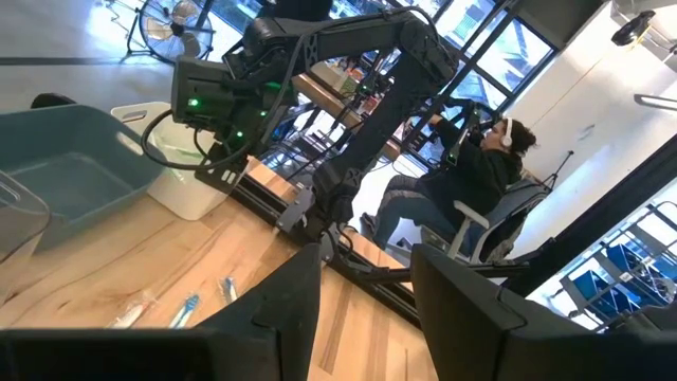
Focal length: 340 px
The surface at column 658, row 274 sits 3.55 m from the camera.
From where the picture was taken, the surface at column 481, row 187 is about 1.97 m away.
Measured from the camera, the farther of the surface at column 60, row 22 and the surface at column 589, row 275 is the surface at column 589, row 275.
